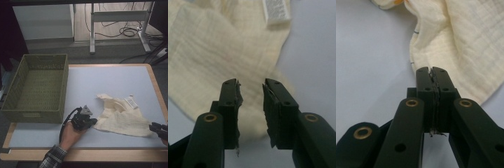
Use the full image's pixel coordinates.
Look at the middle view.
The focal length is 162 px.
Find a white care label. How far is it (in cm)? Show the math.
Location: (276, 7)
Opposite edges: (263, 9), (285, 6)
Size in pixels = sqrt((285 - 263)^2 + (9 - 6)^2) = 22 px
Physical size ≈ 3.1 cm
Distance from the camera = focal length * physical size / size in pixels = 162 * 3.1 / 22 = 22.8 cm
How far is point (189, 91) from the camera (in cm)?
18.1
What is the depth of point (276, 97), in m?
0.082
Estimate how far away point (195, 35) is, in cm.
20.5
